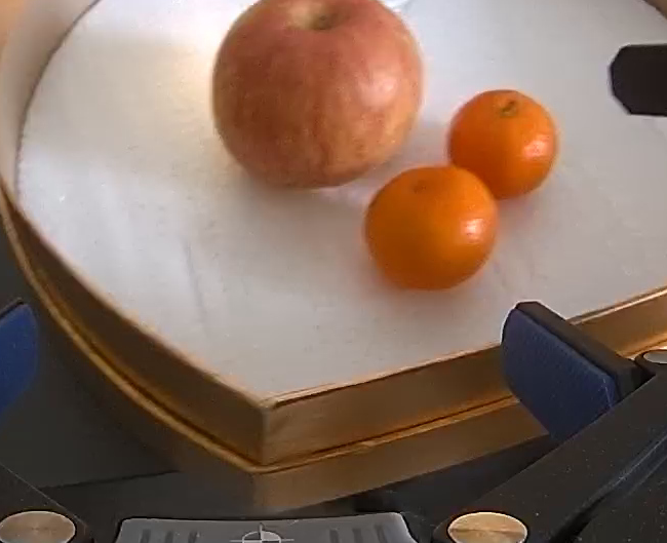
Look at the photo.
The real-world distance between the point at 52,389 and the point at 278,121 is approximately 13 cm.
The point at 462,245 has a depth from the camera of 26 cm.
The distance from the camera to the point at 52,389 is 26 cm.
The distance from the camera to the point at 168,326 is 26 cm.
